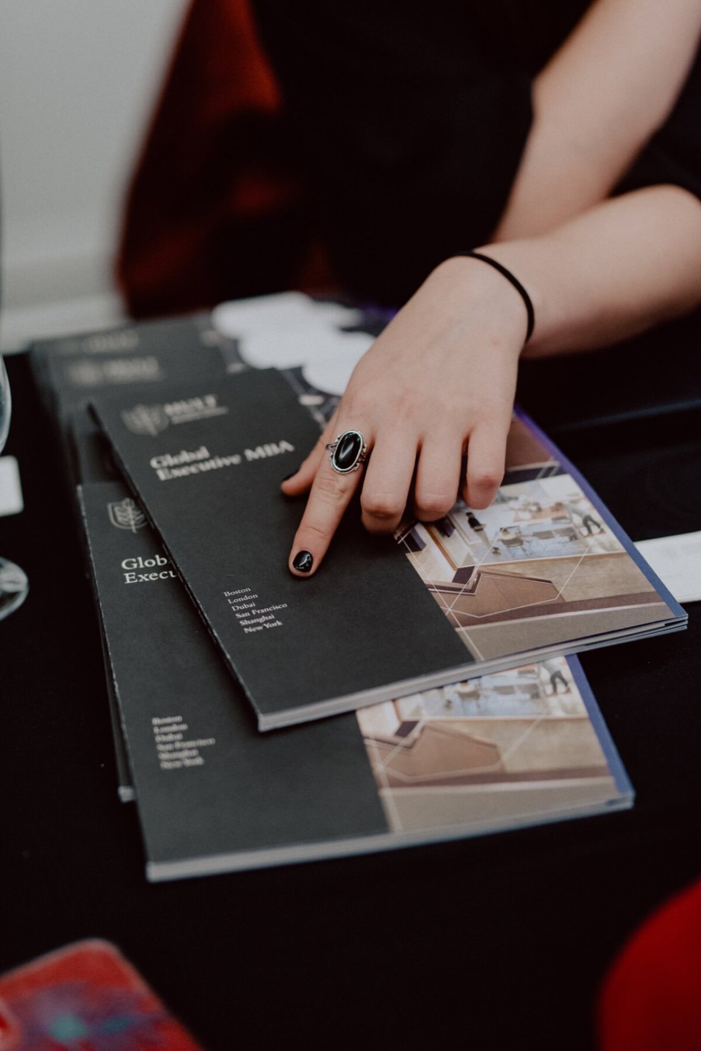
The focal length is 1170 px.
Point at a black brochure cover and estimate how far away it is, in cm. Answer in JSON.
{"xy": [320, 760], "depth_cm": 44.3}
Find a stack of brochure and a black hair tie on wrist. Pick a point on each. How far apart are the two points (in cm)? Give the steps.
Stack of brochure: at (343, 645), depth ~ 47.1 cm
Black hair tie on wrist: at (514, 284), depth ~ 60.6 cm
Difference across the image ~ 19.5 cm
Depth difference = 60.6 - 47.1 = 13.5 cm
Total distance = sqrt(difference across the image**2 + depth difference**2) = sqrt(19.5**2 + 13.5**2) = 23.7 cm
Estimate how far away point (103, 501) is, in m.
0.551
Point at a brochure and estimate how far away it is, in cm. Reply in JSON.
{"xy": [365, 580], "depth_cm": 50.1}
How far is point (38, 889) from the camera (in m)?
0.430
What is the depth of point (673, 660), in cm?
49.9
